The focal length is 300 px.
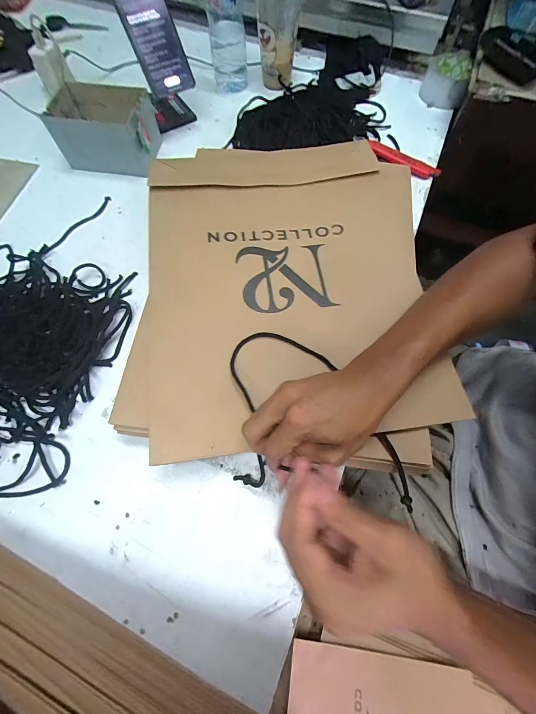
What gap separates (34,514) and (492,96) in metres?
0.848

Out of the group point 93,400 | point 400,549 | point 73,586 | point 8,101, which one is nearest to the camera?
point 400,549

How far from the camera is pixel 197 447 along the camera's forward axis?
29.9 centimetres

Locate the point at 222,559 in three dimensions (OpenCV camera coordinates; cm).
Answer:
(-4.6, 20.4, 30.3)

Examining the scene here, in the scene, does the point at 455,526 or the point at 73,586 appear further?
the point at 455,526

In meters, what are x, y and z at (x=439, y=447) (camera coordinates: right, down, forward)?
(0.229, 0.121, 0.401)

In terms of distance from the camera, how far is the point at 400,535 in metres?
0.189

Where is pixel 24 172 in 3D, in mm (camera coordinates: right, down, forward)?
(-425, -321, 523)

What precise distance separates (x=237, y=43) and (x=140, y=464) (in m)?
0.741

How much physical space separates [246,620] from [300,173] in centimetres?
54.4

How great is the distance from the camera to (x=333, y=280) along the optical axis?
0.382 metres

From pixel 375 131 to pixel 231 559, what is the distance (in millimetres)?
704

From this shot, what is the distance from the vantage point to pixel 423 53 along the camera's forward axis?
600 millimetres

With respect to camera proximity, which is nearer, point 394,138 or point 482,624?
point 482,624

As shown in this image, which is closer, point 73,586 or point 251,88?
point 73,586

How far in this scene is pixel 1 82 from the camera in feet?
1.993

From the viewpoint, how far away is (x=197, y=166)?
17.13 inches

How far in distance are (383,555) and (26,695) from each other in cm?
23.7

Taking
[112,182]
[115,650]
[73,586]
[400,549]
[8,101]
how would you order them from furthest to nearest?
[8,101] → [112,182] → [73,586] → [115,650] → [400,549]

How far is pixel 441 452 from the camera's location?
15.74 inches

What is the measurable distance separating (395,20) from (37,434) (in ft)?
2.962

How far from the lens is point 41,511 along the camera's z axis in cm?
31.9

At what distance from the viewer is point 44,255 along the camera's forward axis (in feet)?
1.473
